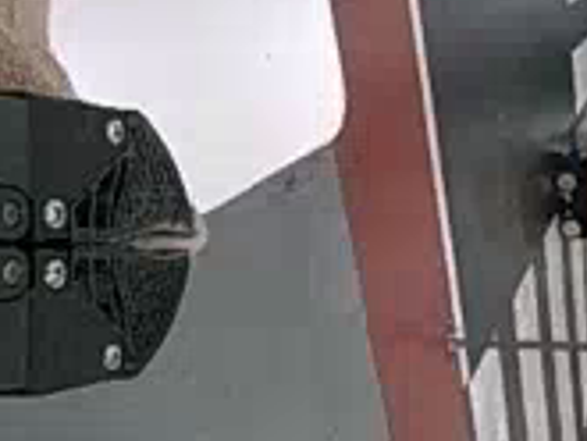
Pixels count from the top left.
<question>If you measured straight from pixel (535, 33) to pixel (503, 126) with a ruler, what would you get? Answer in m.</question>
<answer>Around 1.18m.</answer>
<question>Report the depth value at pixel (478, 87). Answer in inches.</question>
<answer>Depth: 154in.</answer>
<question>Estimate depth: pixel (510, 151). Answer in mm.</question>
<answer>Pixel (510, 151) sits about 4454mm away.</answer>
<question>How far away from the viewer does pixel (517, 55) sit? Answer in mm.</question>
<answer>Approximately 4622mm.</answer>
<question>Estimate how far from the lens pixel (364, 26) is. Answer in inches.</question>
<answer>107in from the camera.</answer>
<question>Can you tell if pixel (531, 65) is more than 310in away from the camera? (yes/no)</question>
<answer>no</answer>
